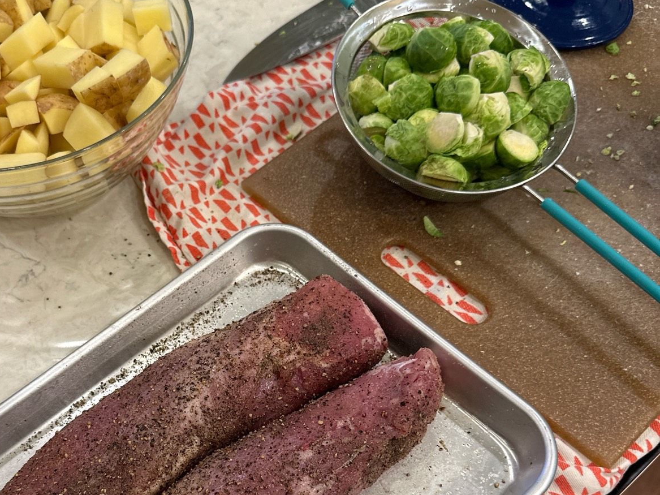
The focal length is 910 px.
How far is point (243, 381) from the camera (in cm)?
48.4
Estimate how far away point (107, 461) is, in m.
0.47
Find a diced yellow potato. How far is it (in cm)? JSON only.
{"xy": [64, 65], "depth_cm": 52.6}
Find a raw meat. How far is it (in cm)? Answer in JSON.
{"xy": [139, 451], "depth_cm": 46.8}
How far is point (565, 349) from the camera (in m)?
0.53
